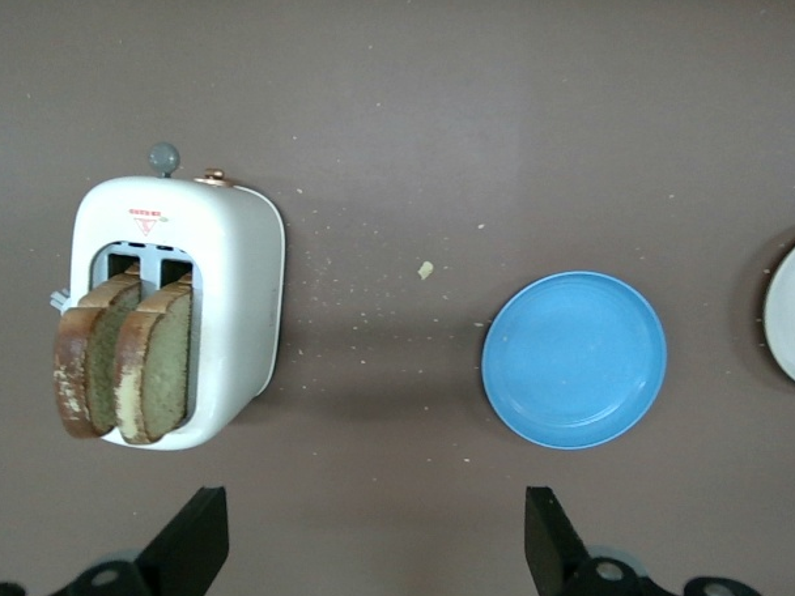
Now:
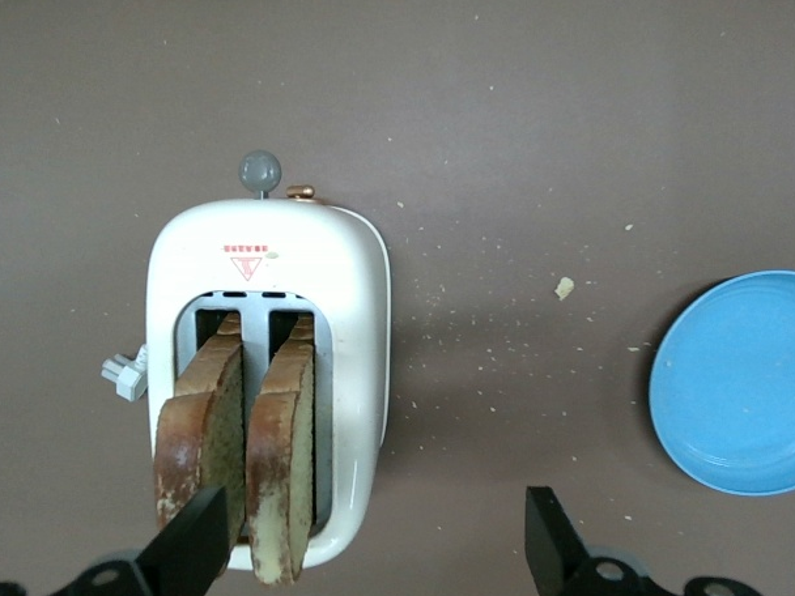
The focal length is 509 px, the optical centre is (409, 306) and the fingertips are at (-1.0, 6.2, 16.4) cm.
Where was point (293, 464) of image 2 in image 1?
[152, 359]
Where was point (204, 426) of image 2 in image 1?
[92, 327]
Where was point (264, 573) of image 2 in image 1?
[125, 429]
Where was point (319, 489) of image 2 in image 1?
[190, 392]
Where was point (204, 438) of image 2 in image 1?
[91, 335]
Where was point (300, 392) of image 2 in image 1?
[165, 314]
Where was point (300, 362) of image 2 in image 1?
[172, 296]
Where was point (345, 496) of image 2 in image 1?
[207, 397]
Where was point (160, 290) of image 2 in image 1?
[82, 237]
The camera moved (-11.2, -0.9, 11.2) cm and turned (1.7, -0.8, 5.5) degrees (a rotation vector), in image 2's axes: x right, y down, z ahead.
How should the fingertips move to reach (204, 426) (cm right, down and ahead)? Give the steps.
Match in image 1: (92, 327)
Lens distortion: small
Corrected for the turn = (92, 327) rotated by (-1.7, 0.8, -5.5) degrees = (105, 372)
Parallax in x = 105 − 204 = -99 px
Pixels from centre = 105 − 409 = -304 px
Depth = (focal length × move right − pixels from centre × move ahead) / parallax = (509 × (-11.2) − (-304) × 11.2) / (-99) = (-5700.8 − (-3404.8)) / (-99) = -2296 / (-99) = 23.2 cm
Right of the camera = (x − centre x) × depth / focal length = (204 − 409) × 23.2 / 509 = -9.3 cm
Down from the camera = (y − centre y) × depth / focal length = (426 − 306) × 23.2 / 509 = 5.5 cm
Offset = (right, down, depth) − fingertips = (-9.3, 5.5, 23.2) − (-1.0, 6.2, 16.4) = (-8.3, -0.7, 6.8) cm
Between the fingers? no
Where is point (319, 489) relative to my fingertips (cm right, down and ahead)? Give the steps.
Match in image 1: (190, 392)
Lens distortion: small
Corrected for the turn = (190, 392) rotated by (-1.7, 0.8, -5.5) degrees = (207, 427)
Parallax in x = 207 − 319 = -112 px
Pixels from centre = 207 − 409 = -202 px
Depth = (focal length × move right − pixels from centre × move ahead) / parallax = (509 × (-11.2) − (-202) × 11.2) / (-112) = (-5700.8 − (-2262.4)) / (-112) = -3438.4 / (-112) = 30.7 cm
Right of the camera = (x − centre x) × depth / focal length = (319 − 409) × 30.7 / 509 = -5.4 cm
Down from the camera = (y − centre y) × depth / focal length = (489 − 306) × 30.7 / 509 = 11.0 cm
Offset = (right, down, depth) − fingertips = (-5.4, 11.0, 30.7) − (-1.0, 6.2, 16.4) = (-4.4, 4.8, 14.3) cm
Between the fingers? no
